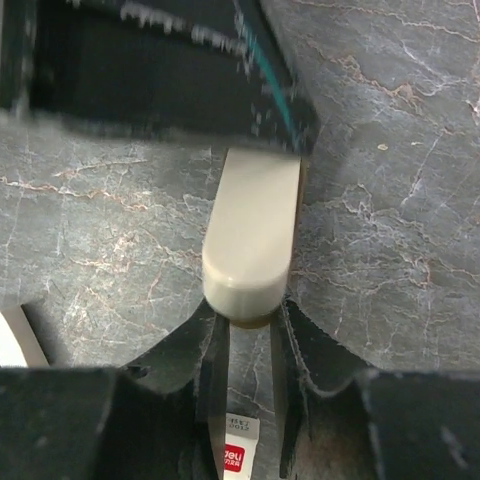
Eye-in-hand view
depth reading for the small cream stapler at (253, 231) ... 112 mm.
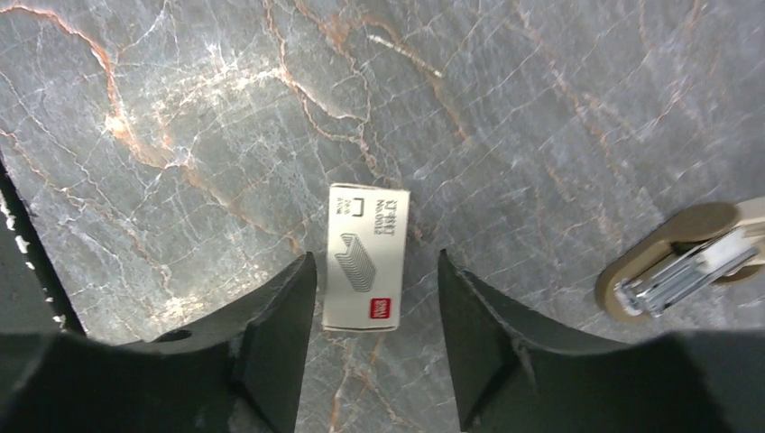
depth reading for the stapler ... 164 mm.
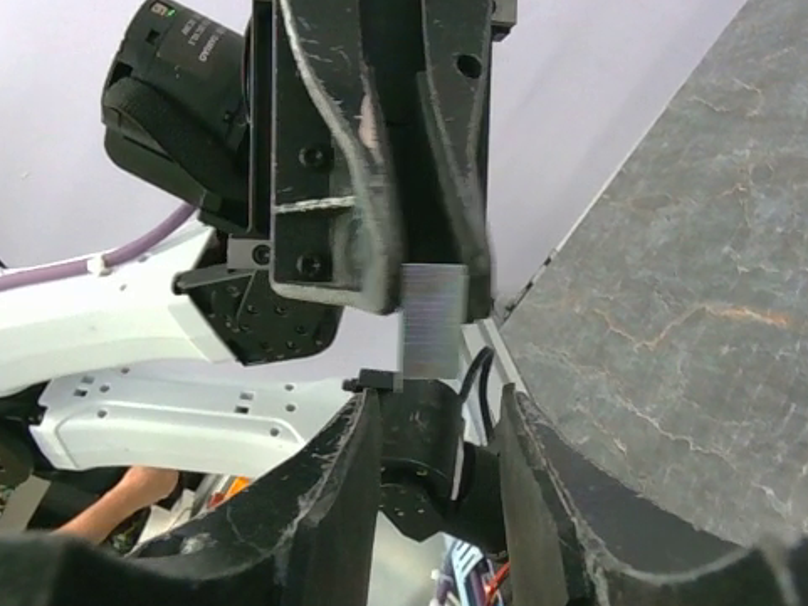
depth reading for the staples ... 145 mm.
